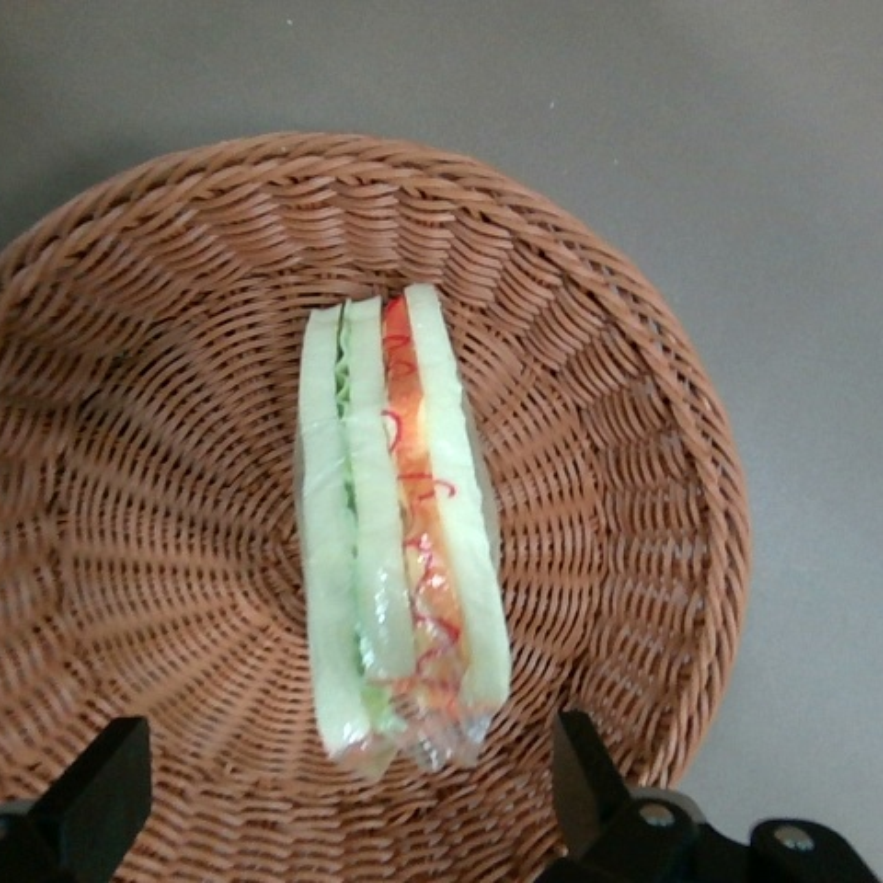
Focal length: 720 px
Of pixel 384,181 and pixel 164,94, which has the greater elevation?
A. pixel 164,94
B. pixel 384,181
B.
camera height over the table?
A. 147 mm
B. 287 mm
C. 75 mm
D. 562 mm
B.
